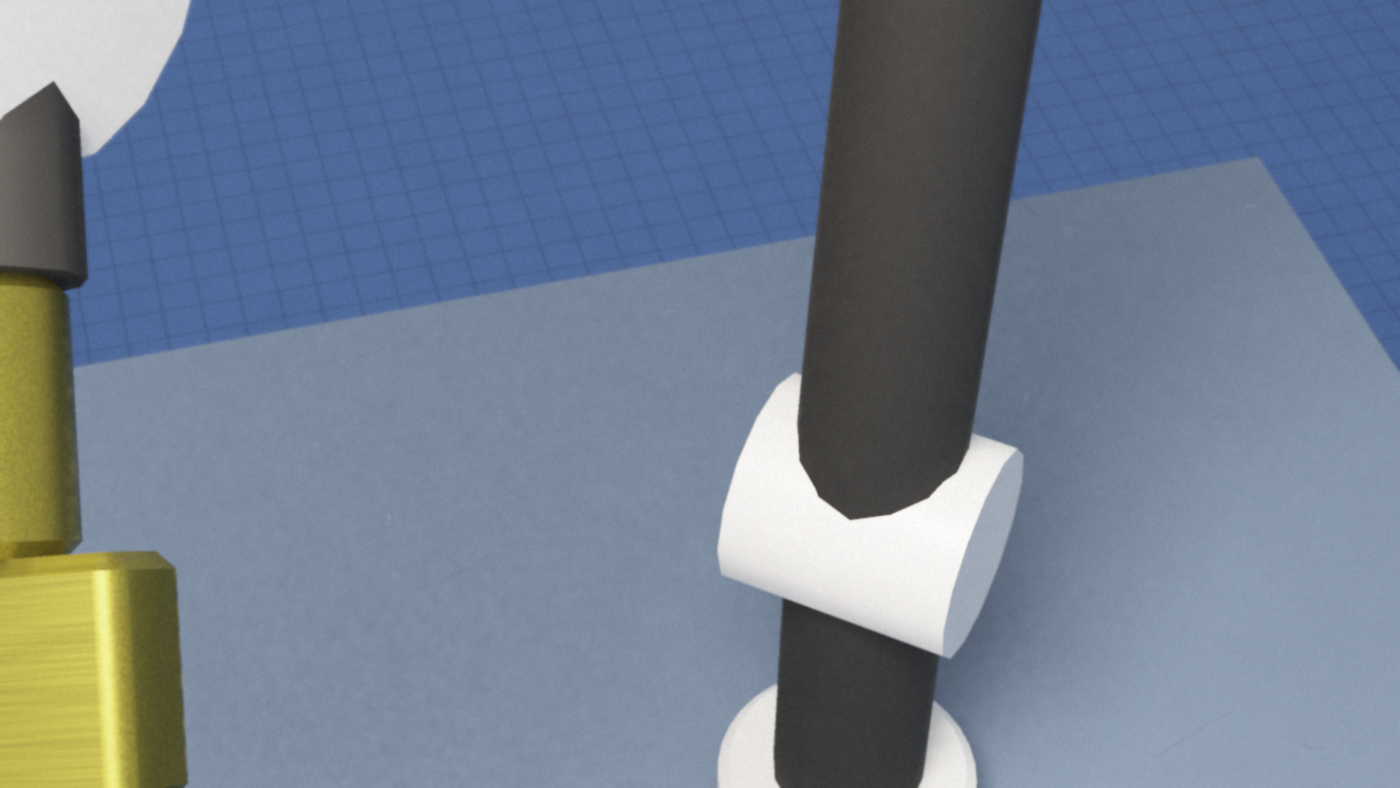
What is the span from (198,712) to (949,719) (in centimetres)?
29.8

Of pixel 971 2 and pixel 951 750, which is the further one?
pixel 951 750

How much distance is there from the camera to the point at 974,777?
3.234ft

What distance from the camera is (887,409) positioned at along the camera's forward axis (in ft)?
2.67

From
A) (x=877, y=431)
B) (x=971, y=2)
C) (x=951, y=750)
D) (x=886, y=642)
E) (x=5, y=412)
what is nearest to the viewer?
(x=5, y=412)

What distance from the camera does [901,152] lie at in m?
0.75

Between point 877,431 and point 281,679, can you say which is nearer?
point 877,431

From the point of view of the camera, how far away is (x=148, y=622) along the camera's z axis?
46.4cm

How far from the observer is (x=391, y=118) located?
2.51 meters

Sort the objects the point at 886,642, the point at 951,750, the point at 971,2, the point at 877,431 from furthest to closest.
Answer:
the point at 951,750
the point at 886,642
the point at 877,431
the point at 971,2

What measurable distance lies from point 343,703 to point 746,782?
0.572 ft

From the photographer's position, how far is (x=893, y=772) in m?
0.95

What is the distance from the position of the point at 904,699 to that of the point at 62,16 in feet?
1.68

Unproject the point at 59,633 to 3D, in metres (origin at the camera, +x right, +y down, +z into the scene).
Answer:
(-0.112, 0.042, 0.458)

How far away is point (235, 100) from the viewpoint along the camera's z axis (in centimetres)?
252.9

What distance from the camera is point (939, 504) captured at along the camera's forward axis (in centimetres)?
84.2

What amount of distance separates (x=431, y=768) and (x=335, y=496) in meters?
0.15

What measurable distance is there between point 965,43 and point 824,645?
0.25 meters

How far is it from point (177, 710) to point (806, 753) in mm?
496

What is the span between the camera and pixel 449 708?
1044 millimetres

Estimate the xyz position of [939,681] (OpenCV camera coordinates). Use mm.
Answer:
(97, 116, 1058)

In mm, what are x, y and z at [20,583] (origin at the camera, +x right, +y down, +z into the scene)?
(-120, 33, 461)
